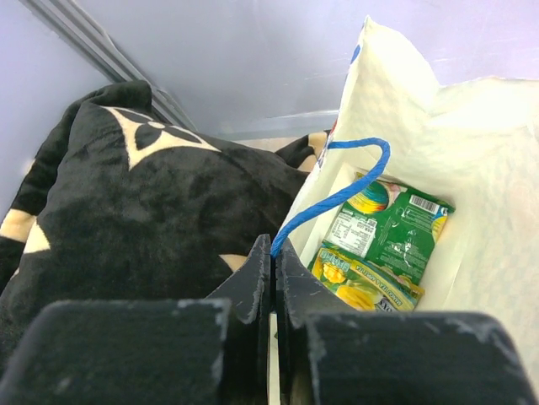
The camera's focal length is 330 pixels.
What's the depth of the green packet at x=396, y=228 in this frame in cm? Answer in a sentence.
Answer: From the viewpoint of this photo, the green packet at x=396, y=228 is 42.6 cm away.
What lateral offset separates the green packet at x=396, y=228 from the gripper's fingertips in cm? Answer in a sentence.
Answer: The sideways correction needed to align the end effector with the green packet at x=396, y=228 is 15.6 cm to the right.
